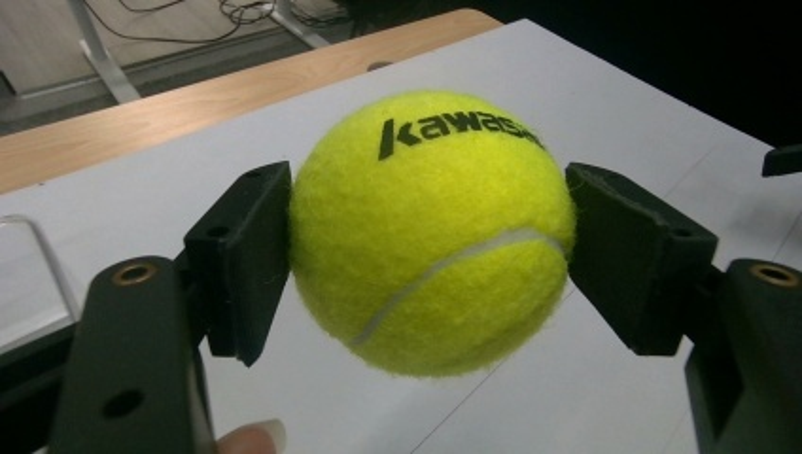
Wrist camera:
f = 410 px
Let me know the depth of the yellow-green tennis ball.
A: 10 centimeters
B: 7 centimeters
Answer: B: 7 centimeters
The yellow-green tennis ball: how wide?
A: 3 centimeters
B: 5 centimeters
C: 11 centimeters
D: 24 centimeters
Answer: B: 5 centimeters
